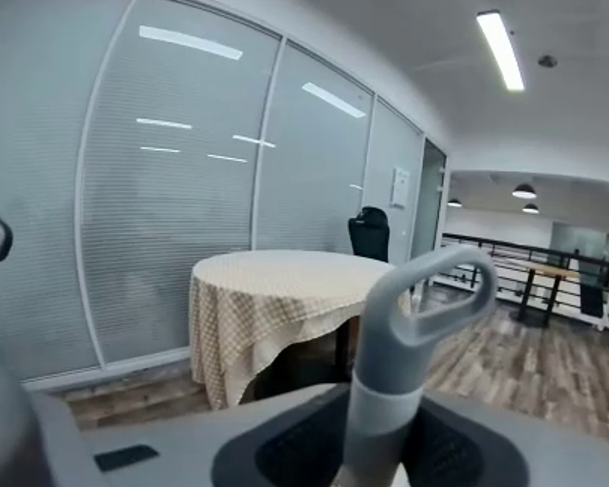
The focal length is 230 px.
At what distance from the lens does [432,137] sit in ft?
9.412

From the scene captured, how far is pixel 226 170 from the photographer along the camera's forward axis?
155.4 cm

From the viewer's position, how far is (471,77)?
2.433 metres

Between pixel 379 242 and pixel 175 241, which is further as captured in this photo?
pixel 379 242

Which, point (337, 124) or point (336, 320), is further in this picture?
point (337, 124)

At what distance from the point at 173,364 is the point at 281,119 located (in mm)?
1888

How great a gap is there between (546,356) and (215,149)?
122.94 inches

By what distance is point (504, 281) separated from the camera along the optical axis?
3230 mm

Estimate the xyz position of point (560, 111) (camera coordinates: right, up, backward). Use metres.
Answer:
(3.502, 2.212, -1.795)

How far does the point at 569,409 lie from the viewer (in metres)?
0.530

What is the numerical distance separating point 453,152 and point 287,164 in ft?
10.584

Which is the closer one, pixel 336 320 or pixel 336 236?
pixel 336 320

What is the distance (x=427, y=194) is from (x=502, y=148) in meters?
1.488

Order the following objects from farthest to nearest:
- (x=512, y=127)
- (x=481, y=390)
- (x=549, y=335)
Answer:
1. (x=512, y=127)
2. (x=549, y=335)
3. (x=481, y=390)

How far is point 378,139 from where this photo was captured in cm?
227.5

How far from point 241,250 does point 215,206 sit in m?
0.346

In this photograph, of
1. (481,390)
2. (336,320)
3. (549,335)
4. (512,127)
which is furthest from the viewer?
(512,127)

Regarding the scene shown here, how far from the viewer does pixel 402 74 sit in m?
2.316

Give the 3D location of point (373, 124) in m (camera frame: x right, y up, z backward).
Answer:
(0.653, 1.273, -2.205)

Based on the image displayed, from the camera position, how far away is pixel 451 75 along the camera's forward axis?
101.85 inches

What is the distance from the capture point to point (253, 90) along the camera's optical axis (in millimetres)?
1538

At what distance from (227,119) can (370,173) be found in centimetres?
144.0

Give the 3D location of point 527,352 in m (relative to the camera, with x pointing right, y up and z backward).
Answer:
(1.933, -0.962, -1.234)
